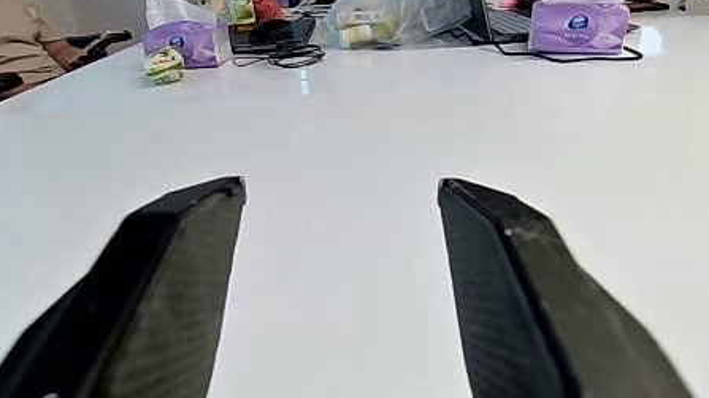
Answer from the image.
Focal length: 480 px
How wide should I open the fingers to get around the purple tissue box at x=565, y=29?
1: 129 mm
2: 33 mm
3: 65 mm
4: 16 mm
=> 3
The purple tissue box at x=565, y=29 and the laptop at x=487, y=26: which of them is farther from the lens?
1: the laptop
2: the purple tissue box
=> 1
